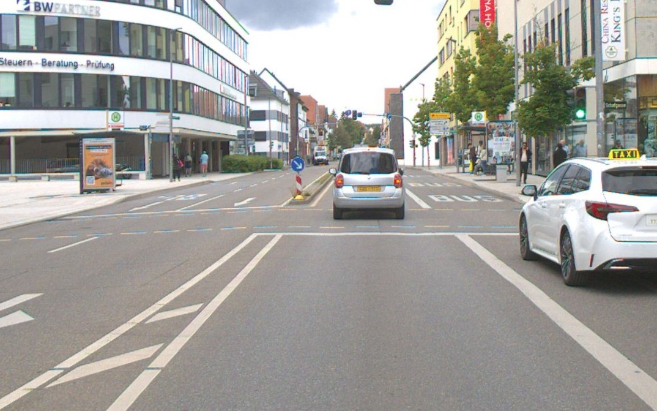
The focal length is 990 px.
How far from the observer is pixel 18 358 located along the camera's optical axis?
770cm

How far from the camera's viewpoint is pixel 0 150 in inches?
3019

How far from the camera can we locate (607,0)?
31.4 meters

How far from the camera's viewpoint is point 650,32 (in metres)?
30.5

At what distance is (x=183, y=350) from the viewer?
7.75 metres

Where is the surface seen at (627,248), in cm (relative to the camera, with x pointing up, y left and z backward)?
(-44, -319, -1044)

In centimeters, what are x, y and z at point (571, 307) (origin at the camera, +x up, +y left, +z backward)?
(-97, -241, -975)

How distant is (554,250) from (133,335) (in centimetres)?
607

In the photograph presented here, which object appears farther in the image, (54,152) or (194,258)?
(54,152)

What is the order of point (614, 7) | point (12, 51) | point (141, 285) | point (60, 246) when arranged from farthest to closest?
point (12, 51)
point (614, 7)
point (60, 246)
point (141, 285)

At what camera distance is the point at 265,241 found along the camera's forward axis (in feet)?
56.0

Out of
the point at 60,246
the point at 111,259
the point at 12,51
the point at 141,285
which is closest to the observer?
the point at 141,285

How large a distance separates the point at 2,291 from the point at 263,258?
3.75 metres

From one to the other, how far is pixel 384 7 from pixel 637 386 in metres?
19.4

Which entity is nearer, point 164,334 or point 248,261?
point 164,334

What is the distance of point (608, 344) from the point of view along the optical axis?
7.87m

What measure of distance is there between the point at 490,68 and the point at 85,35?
39935 millimetres

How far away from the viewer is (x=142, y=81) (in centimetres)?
7268

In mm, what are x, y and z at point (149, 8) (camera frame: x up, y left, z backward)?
(13956, 13278, -73549)

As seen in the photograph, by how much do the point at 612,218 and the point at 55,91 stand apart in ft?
219

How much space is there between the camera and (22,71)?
6702cm

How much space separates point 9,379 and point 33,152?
72.6 m

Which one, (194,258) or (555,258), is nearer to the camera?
(555,258)
